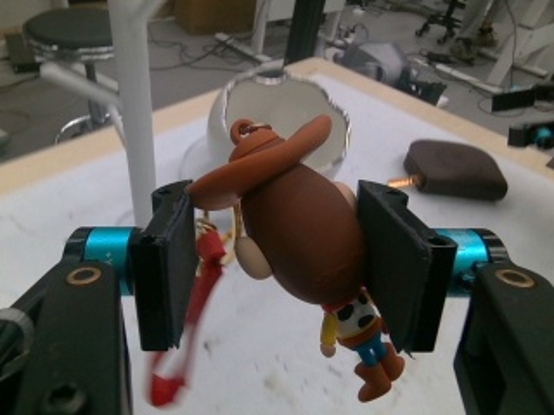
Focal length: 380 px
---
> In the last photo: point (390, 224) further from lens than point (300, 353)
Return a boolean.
False
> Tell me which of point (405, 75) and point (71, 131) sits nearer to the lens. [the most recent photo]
Point (71, 131).
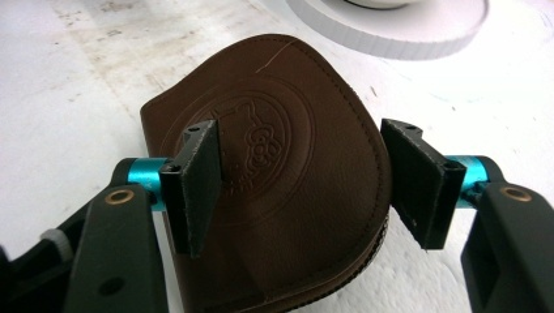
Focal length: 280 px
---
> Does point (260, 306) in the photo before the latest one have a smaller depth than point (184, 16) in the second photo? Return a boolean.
False
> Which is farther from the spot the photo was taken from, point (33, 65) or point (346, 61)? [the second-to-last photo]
Point (346, 61).
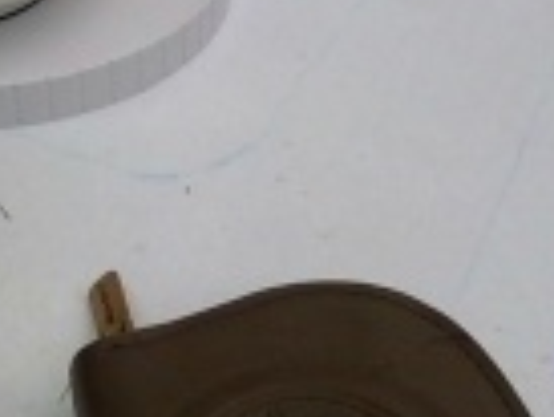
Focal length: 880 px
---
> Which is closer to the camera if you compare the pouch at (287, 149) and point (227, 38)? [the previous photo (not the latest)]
The pouch at (287, 149).
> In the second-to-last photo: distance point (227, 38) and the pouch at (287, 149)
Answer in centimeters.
Roughly 14 cm.
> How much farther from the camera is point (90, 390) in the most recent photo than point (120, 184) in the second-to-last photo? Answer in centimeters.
10 cm.
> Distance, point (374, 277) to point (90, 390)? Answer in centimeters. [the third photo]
Roughly 9 cm.
